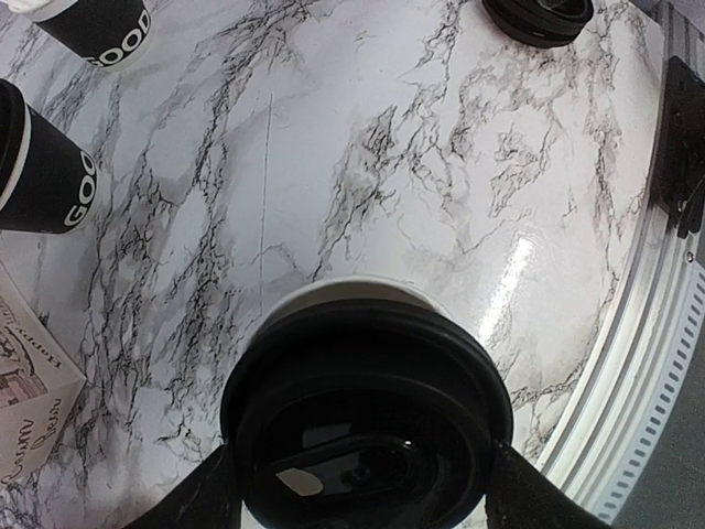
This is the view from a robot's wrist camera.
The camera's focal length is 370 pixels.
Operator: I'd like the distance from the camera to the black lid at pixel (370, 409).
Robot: 3.3 inches
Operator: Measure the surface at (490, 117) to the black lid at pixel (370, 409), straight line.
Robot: 9.2 inches
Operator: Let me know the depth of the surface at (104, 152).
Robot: 9.1 inches
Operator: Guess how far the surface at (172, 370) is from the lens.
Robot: 8.8 inches
